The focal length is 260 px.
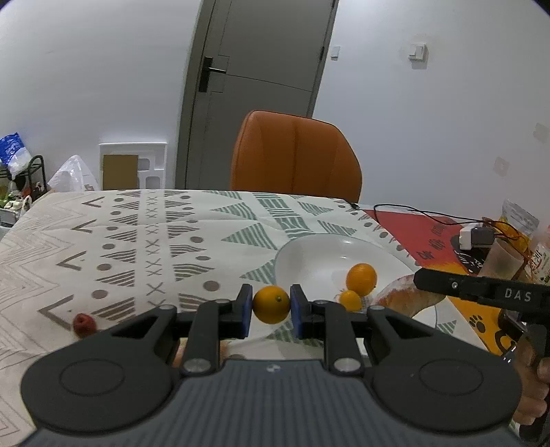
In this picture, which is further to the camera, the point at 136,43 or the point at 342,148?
the point at 136,43

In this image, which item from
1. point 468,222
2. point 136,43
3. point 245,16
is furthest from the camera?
point 245,16

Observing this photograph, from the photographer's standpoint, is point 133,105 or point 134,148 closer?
point 133,105

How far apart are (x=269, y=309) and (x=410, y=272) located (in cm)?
26.7

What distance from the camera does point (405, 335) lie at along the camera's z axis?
7.8 centimetres

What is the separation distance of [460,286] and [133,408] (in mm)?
191

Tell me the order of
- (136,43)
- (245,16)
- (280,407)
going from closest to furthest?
(280,407) < (136,43) < (245,16)

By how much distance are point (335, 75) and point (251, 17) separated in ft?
2.193

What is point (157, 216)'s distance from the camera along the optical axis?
37.1 cm

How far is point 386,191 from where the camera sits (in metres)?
1.120

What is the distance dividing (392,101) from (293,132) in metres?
0.627

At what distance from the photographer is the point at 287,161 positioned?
30.90 inches

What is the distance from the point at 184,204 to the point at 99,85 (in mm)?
1392

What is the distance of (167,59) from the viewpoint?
1.180 meters

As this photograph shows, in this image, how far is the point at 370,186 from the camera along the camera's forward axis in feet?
3.995

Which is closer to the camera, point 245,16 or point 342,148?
point 342,148

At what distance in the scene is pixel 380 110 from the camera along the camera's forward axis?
1.095 m

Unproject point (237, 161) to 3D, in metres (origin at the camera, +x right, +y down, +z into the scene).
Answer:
(-0.094, -0.180, 0.649)

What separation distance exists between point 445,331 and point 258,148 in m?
0.621

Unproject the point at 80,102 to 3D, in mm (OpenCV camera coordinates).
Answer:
(-1187, -782, 1094)

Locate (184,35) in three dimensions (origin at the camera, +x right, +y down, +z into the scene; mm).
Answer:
(-530, -1159, 1127)

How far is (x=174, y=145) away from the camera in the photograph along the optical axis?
148.5 cm

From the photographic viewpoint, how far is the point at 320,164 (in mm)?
831
